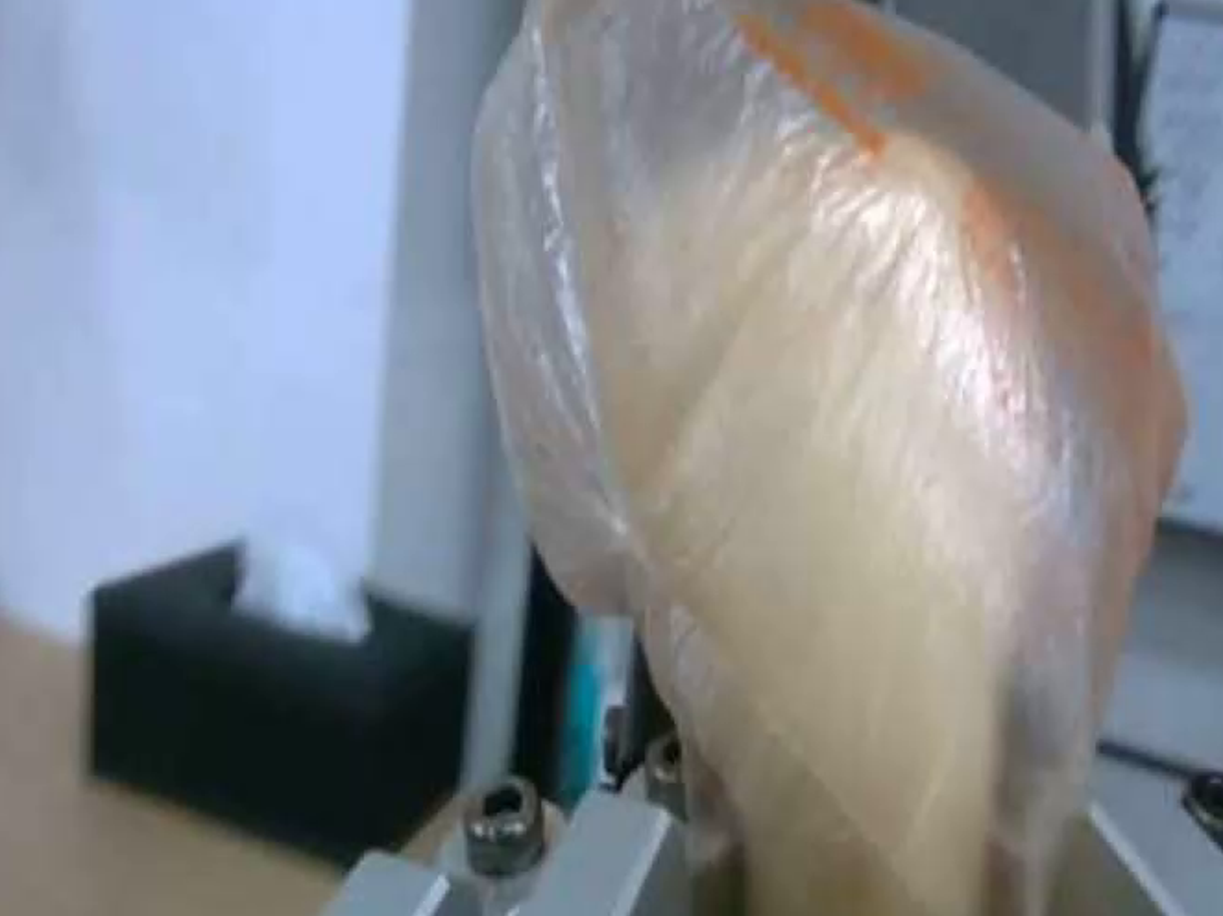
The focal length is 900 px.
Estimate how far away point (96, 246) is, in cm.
67.3
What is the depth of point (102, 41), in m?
0.649
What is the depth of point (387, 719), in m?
0.528
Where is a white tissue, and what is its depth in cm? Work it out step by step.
Position in the image: (290, 586)
Opposite edges: (240, 569), (366, 611)
Size in the image = √((366 − 240)² + (611 − 569)²) = 133 px
Real size ≈ 8.6 cm
Depth = focal length × real size / size in the image = 900 × 8.6 / 133 = 58.2 cm
